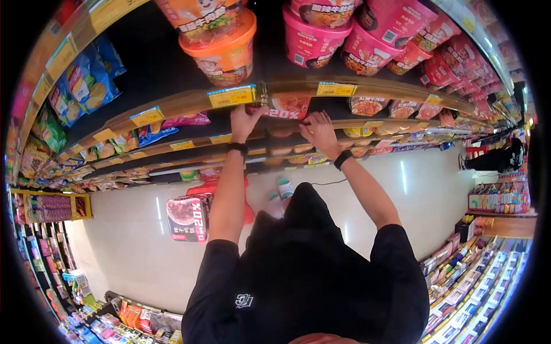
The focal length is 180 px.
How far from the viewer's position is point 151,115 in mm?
297

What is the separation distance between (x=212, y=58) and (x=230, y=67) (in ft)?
0.118

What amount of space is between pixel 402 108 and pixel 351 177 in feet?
1.249

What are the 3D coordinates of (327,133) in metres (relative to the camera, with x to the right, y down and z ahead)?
(0.153, -0.100, 0.479)

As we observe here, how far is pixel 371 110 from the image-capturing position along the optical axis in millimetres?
522

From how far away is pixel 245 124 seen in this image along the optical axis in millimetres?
486

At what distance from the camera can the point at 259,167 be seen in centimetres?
135.8

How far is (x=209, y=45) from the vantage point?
17.3 centimetres

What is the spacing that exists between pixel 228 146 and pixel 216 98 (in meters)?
0.186

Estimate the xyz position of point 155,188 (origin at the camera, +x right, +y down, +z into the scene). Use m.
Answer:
(-1.072, 0.179, 1.321)

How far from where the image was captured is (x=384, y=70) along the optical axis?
308mm

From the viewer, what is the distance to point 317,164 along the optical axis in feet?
4.712

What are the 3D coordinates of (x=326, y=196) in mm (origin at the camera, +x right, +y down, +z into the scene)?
(1298, 696, 4191)

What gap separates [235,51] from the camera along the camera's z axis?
200 millimetres

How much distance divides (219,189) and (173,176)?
1.100m

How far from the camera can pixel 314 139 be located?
0.504 meters

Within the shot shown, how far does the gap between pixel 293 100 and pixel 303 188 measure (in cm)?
56.4

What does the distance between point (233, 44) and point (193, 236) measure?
2.092ft
